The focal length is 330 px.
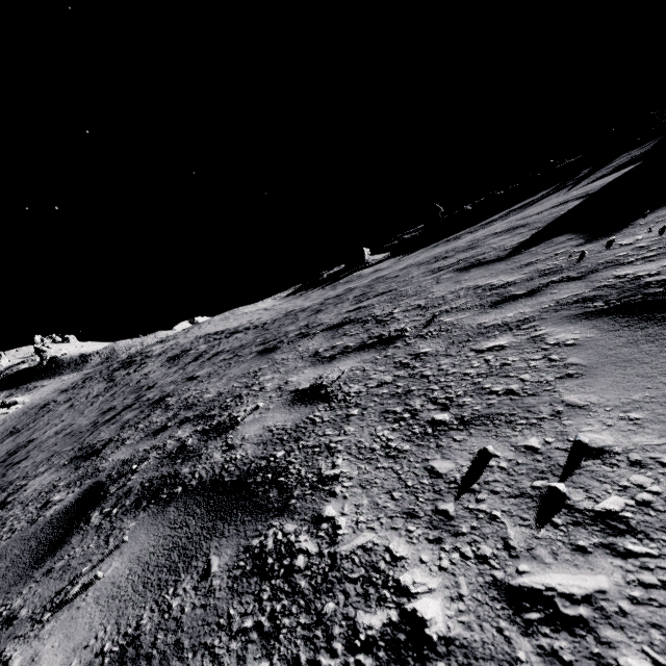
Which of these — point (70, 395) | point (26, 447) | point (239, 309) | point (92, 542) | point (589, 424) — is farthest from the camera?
point (239, 309)

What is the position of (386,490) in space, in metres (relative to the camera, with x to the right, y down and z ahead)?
(0.21, 0.60, 1.27)

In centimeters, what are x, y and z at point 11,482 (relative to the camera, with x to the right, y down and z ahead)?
(-509, 237, 528)

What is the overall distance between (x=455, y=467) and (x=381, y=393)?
3.16 ft

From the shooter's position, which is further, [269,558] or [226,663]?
[269,558]

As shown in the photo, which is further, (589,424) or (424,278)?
(424,278)

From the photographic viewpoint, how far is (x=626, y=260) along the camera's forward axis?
105 inches

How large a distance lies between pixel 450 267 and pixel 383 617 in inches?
261

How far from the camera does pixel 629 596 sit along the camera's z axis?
673 millimetres

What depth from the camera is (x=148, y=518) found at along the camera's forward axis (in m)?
1.89

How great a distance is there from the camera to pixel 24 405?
23344 mm

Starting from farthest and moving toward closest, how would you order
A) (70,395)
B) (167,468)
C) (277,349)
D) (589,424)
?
(70,395) > (277,349) > (167,468) > (589,424)

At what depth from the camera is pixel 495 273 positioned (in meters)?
4.35

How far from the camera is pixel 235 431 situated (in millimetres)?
2697

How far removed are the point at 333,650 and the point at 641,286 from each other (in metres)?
2.54

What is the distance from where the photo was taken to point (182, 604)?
1.16 meters

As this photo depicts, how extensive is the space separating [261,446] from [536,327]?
1.95 metres

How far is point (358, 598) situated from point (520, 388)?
1137mm

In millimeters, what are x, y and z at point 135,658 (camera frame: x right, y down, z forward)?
(-612, 1009, 1033)

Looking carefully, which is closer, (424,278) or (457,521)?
(457,521)

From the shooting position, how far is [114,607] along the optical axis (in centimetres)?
130

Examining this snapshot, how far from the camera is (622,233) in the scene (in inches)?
139

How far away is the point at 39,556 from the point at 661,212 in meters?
6.29
